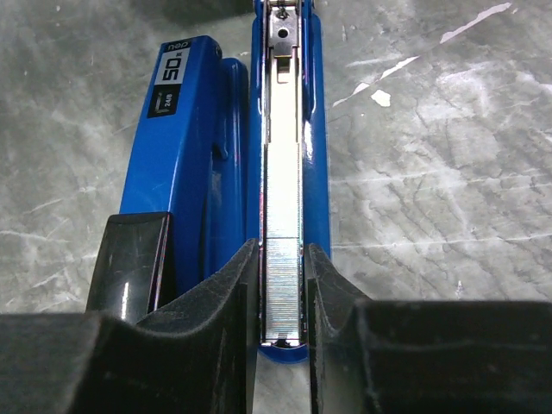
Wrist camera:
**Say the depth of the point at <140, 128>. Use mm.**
147 mm

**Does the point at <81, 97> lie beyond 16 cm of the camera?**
yep

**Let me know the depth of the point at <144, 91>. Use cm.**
20.6 cm

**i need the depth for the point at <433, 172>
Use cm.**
15.0 cm

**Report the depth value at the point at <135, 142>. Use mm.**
145 mm

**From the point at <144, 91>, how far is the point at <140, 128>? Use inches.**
2.7 in

